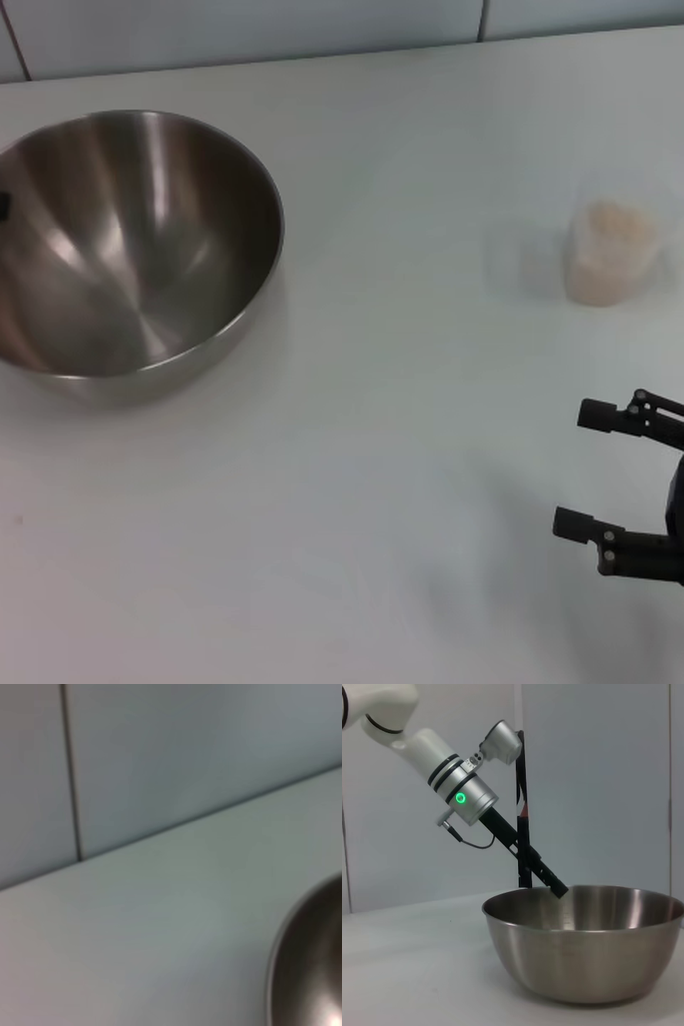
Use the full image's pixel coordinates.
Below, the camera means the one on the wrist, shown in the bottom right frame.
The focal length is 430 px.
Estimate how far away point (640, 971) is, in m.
0.41
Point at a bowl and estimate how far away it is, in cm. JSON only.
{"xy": [590, 955], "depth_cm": 39.8}
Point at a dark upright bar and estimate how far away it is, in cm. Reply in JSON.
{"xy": [524, 805], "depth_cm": 105.0}
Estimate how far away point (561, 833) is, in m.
0.93
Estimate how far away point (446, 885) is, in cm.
97.4
